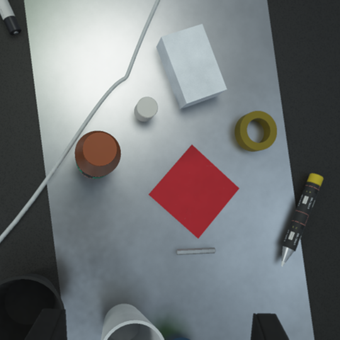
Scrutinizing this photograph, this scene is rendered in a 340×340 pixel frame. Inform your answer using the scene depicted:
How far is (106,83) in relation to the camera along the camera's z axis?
0.502 meters

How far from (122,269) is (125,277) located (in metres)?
0.011

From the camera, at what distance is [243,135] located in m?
0.517

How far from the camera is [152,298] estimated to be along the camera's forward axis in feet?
1.643

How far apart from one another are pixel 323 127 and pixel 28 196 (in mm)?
398

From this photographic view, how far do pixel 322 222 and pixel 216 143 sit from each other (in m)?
0.183

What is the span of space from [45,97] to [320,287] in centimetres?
43.3

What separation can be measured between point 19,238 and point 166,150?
205mm

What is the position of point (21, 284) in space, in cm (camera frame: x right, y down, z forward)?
(-17.0, 13.1, 46.5)

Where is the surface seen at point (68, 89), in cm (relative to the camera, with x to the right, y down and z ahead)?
(-12.3, -9.8, 49.2)

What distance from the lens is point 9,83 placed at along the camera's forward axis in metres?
0.478

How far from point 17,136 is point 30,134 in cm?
1.5

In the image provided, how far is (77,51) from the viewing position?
497mm

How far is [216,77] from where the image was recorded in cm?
49.6

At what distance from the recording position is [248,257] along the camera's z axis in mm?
530

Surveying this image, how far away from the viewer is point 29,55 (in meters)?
0.485

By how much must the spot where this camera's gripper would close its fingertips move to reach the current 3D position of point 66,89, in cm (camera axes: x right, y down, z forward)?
(-12.2, -14.8, 37.2)

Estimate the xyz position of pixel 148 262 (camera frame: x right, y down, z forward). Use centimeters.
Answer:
(-2.7, 11.5, 50.2)

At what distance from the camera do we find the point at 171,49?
486 mm
